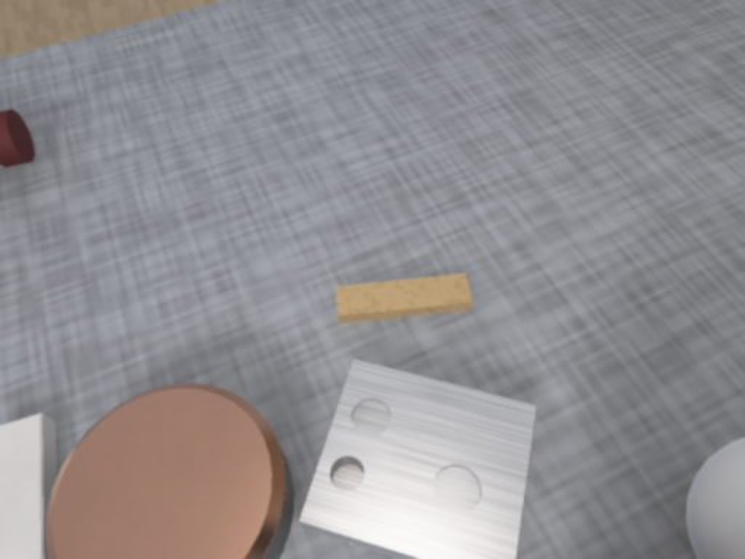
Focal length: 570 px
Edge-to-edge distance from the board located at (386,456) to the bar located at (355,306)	0.027 meters
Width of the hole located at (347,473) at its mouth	0.014 meters
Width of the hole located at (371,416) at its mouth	0.016 meters
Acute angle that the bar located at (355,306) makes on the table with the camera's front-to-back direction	85 degrees
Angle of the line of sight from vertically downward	33 degrees
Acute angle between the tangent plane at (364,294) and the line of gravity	90 degrees
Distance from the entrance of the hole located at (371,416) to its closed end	0.005 meters
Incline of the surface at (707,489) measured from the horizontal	79 degrees
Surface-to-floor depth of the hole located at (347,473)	0.013 meters
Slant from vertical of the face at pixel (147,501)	90 degrees
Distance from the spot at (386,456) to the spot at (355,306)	0.077 meters
